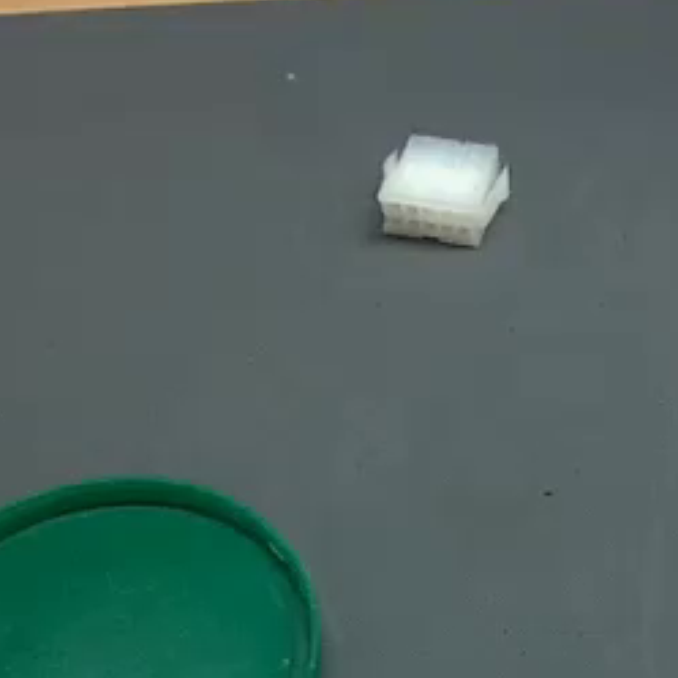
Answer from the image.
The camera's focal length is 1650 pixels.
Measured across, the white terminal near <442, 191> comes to 0.03 m.
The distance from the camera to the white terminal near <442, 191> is 0.40 m.
